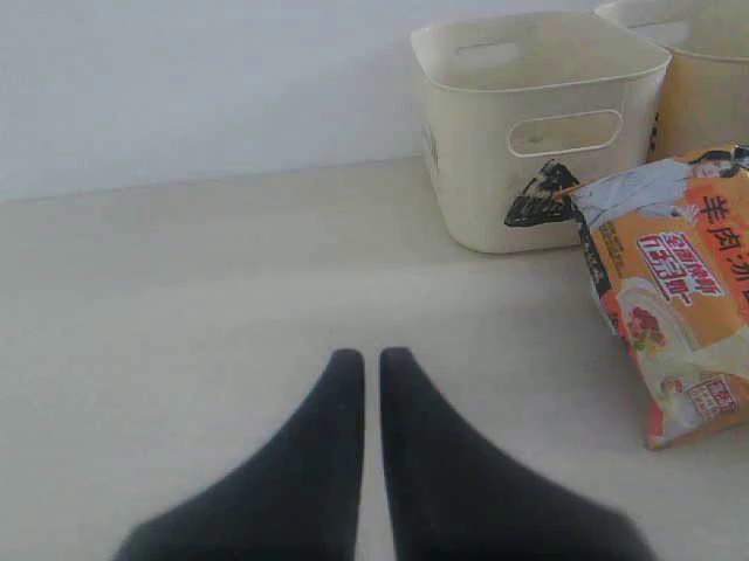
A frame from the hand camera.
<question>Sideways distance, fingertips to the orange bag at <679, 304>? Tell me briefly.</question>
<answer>Close to 5.9 in right.</answer>
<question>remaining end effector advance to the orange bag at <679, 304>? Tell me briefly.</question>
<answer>About 6.2 in, forward only.</answer>
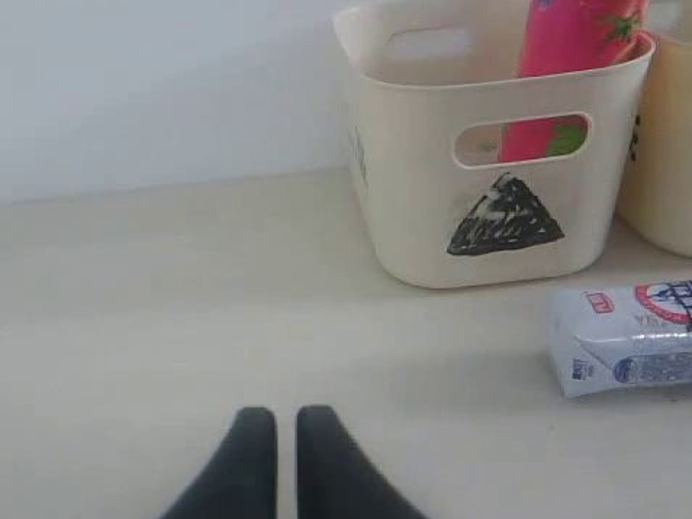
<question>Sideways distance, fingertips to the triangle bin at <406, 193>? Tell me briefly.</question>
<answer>Close to 2.8 in right.</answer>
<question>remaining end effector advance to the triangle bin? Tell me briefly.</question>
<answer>About 13.2 in, forward only.</answer>
